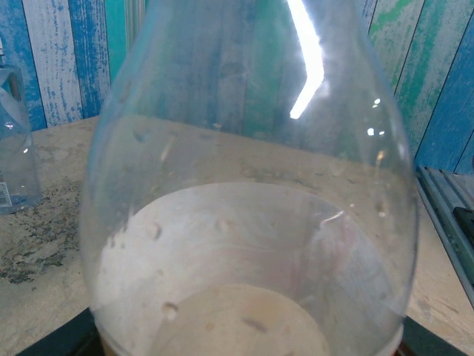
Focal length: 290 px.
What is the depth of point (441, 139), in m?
0.601
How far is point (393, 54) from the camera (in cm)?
56.8
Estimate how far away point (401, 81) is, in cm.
58.3
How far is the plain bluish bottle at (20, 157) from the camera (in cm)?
31.5
